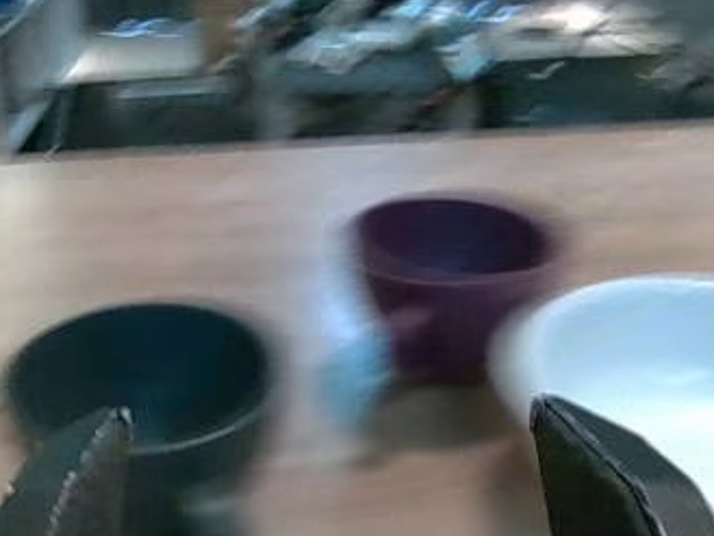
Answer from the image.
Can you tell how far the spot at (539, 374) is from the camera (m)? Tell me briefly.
Close to 0.382 metres.
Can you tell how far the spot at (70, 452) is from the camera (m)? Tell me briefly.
Close to 0.088 metres.
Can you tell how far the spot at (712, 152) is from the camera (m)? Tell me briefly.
Close to 0.871 metres.
